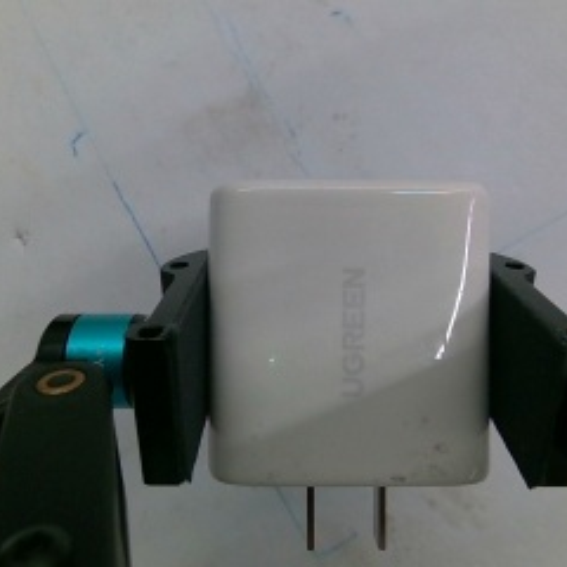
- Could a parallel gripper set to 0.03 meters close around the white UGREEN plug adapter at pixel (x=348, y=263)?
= No
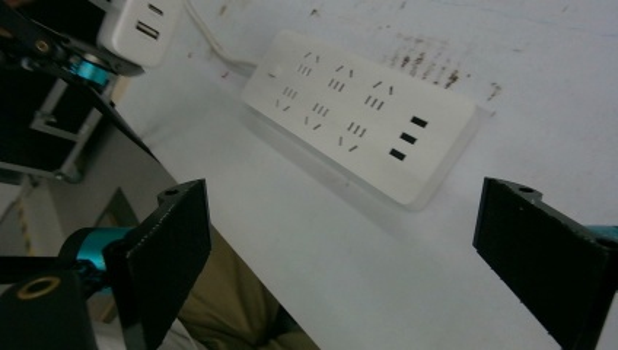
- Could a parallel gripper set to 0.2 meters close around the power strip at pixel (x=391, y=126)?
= Yes
